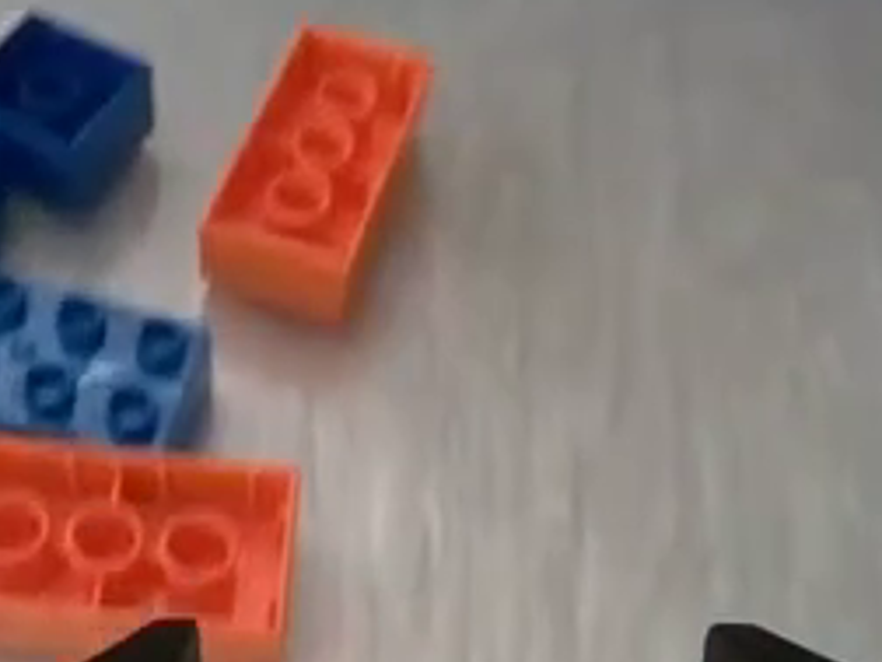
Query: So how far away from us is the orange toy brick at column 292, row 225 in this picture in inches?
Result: 8.9
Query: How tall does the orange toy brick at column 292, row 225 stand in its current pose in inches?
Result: 1.2
